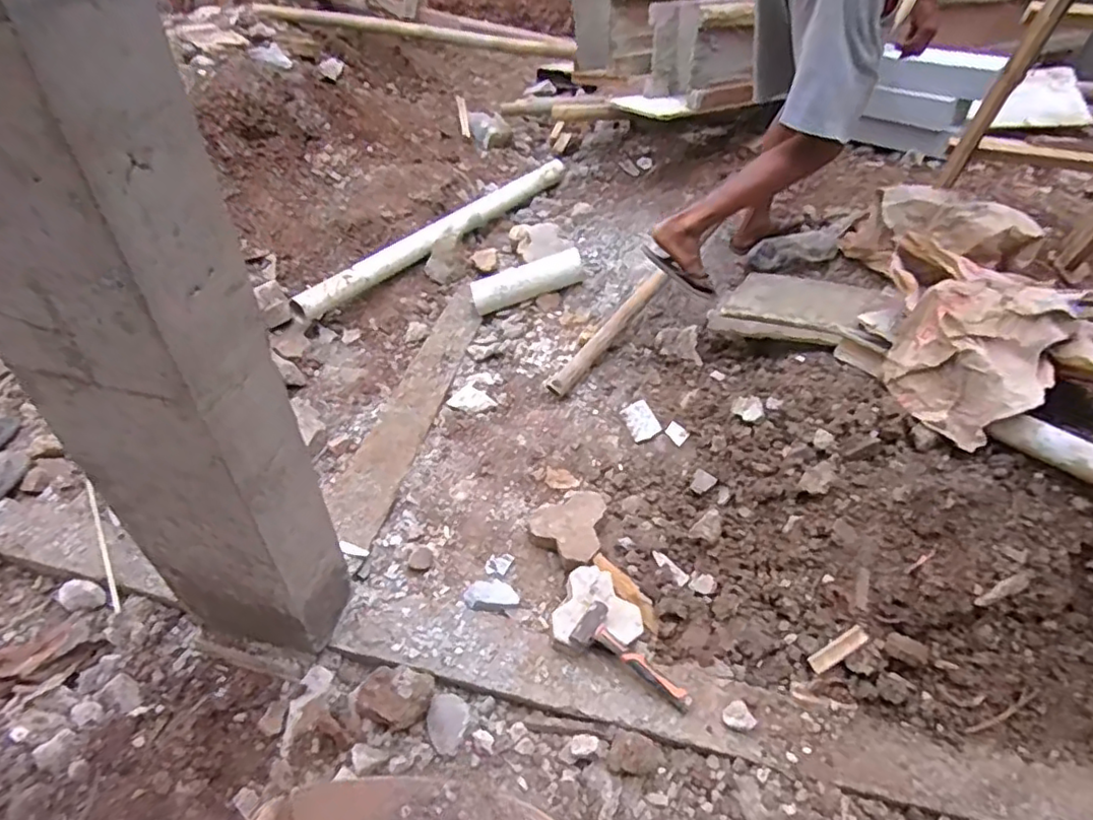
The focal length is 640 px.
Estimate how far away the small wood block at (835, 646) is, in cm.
137.4
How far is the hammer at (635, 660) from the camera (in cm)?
135.3
